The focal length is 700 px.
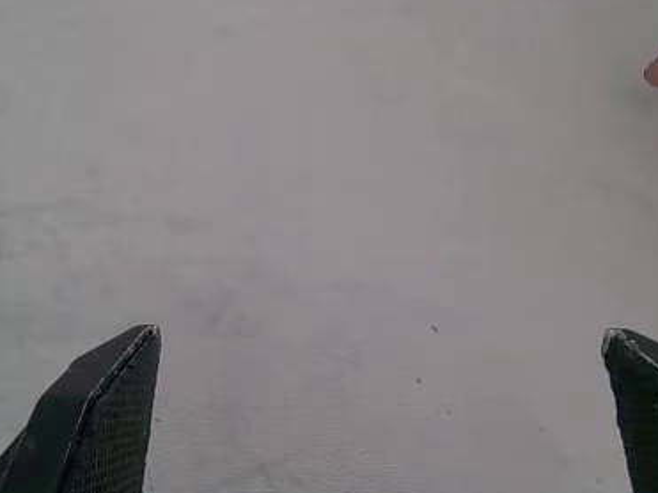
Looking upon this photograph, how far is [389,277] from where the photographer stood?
0.674ft

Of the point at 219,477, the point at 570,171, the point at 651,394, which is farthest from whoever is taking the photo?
the point at 570,171

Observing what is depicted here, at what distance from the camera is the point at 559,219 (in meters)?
0.25

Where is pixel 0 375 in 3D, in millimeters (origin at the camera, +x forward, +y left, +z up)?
(149, 71, -28)

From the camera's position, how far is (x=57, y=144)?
20.1 centimetres

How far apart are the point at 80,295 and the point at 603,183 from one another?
0.658 feet

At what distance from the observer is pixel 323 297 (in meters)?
0.19

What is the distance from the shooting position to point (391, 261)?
0.21 m

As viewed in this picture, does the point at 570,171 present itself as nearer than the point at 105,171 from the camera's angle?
No

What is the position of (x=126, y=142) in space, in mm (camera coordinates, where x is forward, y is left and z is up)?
(209, 61, 31)

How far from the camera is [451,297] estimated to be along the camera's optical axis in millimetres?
208

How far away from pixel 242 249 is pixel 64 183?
0.05 meters

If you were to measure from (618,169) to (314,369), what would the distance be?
0.17 m

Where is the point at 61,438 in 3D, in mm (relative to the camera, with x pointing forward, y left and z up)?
(74, 29, -21)

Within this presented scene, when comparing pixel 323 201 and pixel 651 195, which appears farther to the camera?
pixel 651 195

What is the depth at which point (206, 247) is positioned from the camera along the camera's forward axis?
0.628ft

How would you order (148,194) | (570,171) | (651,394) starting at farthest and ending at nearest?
(570,171) → (148,194) → (651,394)

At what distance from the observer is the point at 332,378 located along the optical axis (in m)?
0.18

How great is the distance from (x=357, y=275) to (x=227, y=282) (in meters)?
0.04

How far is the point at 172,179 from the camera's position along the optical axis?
0.672 ft

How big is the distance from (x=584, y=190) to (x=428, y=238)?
0.08 meters

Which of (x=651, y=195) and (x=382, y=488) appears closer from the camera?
(x=382, y=488)

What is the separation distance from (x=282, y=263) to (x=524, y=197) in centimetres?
10.2
